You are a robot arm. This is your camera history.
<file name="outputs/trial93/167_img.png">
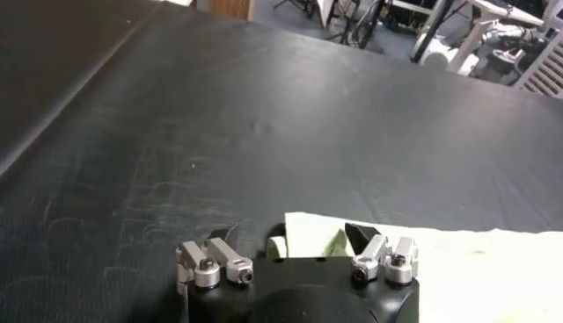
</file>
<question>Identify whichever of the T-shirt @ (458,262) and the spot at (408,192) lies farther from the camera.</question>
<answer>the spot at (408,192)</answer>
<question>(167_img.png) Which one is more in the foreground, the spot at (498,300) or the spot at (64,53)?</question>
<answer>the spot at (498,300)</answer>
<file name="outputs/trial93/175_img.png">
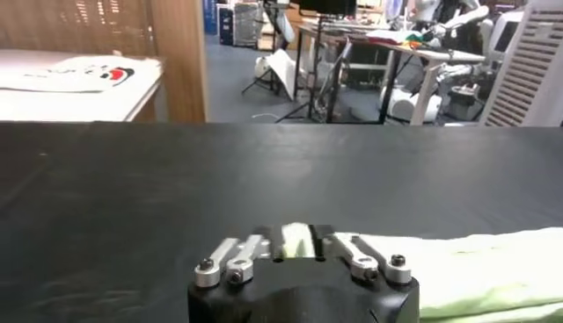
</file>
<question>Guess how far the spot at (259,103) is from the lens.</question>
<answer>298.5 cm</answer>
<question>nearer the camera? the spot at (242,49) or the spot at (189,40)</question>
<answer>the spot at (189,40)</answer>
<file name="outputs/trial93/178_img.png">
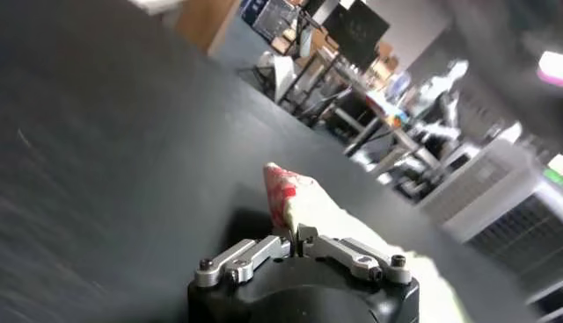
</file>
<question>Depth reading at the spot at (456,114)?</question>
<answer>259.9 cm</answer>
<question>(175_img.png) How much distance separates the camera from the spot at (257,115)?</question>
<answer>268.9 cm</answer>
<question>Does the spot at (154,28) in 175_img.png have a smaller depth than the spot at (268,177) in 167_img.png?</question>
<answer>no</answer>
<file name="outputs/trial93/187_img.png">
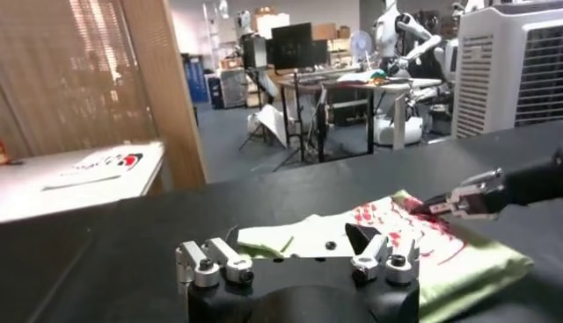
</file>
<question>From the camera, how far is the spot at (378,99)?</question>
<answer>354.5 cm</answer>
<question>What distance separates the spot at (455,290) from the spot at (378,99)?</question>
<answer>354.4 cm</answer>
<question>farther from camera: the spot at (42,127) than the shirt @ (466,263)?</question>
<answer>yes</answer>
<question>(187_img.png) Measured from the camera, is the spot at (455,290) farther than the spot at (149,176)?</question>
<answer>no</answer>
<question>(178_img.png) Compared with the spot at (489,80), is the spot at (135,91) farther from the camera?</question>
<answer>no</answer>
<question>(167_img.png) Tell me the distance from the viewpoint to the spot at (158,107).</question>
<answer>30.8 cm</answer>
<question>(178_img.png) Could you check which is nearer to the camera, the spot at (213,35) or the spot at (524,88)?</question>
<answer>the spot at (213,35)</answer>
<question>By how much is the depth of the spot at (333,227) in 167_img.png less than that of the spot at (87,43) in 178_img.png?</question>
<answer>4.0 cm</answer>
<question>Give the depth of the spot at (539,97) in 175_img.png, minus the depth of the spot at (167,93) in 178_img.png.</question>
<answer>81.9 cm</answer>
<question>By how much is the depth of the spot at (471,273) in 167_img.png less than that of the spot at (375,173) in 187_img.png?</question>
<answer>38.7 cm</answer>
